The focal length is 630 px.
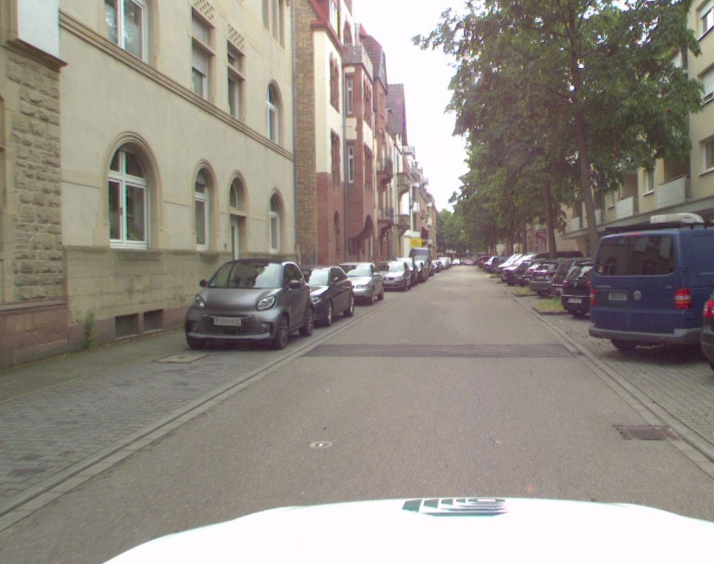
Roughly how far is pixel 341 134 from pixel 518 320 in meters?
20.3

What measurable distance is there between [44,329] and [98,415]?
4.10 metres

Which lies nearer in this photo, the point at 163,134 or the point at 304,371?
the point at 304,371

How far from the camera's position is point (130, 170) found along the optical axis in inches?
583

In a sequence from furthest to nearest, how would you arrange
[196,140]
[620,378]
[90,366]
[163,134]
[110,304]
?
[196,140], [163,134], [110,304], [90,366], [620,378]

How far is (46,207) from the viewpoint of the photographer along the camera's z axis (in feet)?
33.7

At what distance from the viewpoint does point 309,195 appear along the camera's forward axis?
29859mm

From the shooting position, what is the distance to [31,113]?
9.89m

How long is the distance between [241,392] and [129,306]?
5.66 metres

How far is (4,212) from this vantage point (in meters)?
9.44

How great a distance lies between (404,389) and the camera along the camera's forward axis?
7515mm

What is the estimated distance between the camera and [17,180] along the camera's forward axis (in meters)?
9.63

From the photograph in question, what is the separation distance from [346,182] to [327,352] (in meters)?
23.7

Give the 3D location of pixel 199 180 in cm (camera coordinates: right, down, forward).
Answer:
(-379, -250, 1628)

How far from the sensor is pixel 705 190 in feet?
78.1

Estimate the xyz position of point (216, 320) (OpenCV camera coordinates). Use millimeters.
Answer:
(-2259, 628, 10979)

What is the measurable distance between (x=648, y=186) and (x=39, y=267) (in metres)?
30.7

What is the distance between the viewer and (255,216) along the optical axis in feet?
64.8

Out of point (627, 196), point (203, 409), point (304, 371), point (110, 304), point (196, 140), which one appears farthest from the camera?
point (627, 196)

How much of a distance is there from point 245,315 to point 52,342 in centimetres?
281

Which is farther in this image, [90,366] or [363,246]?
[363,246]

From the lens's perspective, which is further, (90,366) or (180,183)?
(180,183)

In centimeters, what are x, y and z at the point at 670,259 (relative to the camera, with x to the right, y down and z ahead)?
(446, -31, 838)
